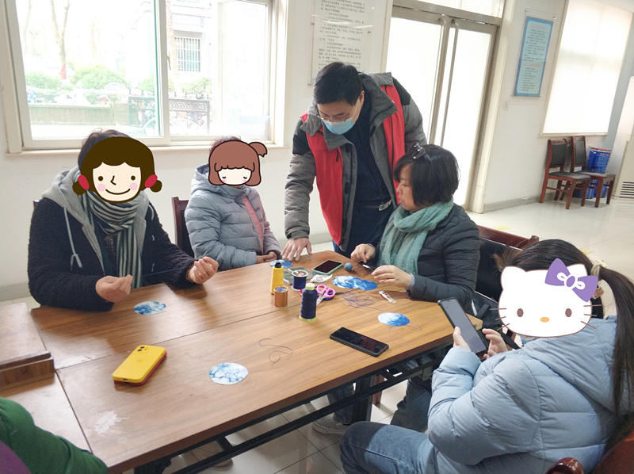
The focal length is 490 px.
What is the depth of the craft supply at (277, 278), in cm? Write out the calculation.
Endpoints: (276, 262), (273, 294)
Physical size ≈ 11.5 cm
Size in pixels = √((276 − 273)² + (294 − 262)²) = 32 px
Distance from the camera = focal length × physical size ÷ size in pixels = 490 × 11.5 ÷ 32 = 176.1 cm
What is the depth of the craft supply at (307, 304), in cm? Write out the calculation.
Endpoints: (310, 283), (307, 320)
Physical size ≈ 12.0 cm
Size in pixels = √((310 − 307)² + (320 − 283)²) = 37 px
Distance from the camera = focal length × physical size ÷ size in pixels = 490 × 12.0 ÷ 37 = 158.9 cm
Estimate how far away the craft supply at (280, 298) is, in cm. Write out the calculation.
Endpoints: (280, 286), (280, 307)
Physical size ≈ 7.1 cm
Size in pixels = 307 − 286 = 21 px
Distance from the camera = focal length × physical size ÷ size in pixels = 490 × 7.1 ÷ 21 = 165.7 cm
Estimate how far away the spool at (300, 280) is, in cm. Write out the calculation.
Endpoints: (298, 269), (298, 290)
Physical size ≈ 7.8 cm
Size in pixels = 290 − 269 = 21 px
Distance from the camera = focal length × physical size ÷ size in pixels = 490 × 7.8 ÷ 21 = 182.0 cm
